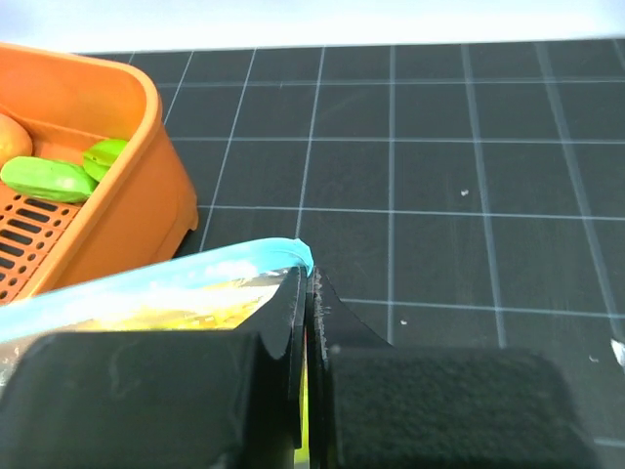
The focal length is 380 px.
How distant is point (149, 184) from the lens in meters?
0.328

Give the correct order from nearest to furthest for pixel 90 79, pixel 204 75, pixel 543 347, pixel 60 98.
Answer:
pixel 543 347 < pixel 90 79 < pixel 60 98 < pixel 204 75

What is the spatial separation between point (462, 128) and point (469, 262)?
0.618 ft

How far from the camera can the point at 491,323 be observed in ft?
1.198

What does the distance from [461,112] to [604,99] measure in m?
0.184

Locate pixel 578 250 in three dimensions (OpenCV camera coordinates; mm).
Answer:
(274, 17, 392)

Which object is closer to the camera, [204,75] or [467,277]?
[467,277]

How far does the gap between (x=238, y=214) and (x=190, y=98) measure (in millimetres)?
228

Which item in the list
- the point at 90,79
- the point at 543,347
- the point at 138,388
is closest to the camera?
the point at 138,388

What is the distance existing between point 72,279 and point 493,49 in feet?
1.972

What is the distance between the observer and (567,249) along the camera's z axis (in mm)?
394

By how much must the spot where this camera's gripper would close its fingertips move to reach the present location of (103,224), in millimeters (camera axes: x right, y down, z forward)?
(-156, -25, 136)

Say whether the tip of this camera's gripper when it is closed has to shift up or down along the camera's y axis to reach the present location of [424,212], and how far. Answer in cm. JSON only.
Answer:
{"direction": "up", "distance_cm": 4.2}

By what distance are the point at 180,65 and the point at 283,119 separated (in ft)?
0.716

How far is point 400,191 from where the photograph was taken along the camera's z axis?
44.8 cm

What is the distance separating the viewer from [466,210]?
0.427m

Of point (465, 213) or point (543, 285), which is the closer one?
point (543, 285)

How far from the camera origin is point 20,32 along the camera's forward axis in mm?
652

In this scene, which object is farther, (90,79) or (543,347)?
(90,79)

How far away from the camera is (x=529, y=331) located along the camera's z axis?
358 mm

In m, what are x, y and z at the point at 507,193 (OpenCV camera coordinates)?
(0.220, -0.046, 0.433)

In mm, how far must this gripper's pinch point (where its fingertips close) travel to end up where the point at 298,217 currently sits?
297

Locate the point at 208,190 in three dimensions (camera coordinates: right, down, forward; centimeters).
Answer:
(-13.1, -5.5, 47.6)

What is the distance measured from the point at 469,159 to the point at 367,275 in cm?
19.6

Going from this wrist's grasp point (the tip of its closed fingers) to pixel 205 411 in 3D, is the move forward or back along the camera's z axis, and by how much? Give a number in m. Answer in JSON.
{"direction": "back", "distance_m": 0.114}

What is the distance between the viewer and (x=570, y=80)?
511 mm

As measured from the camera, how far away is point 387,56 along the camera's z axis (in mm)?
568
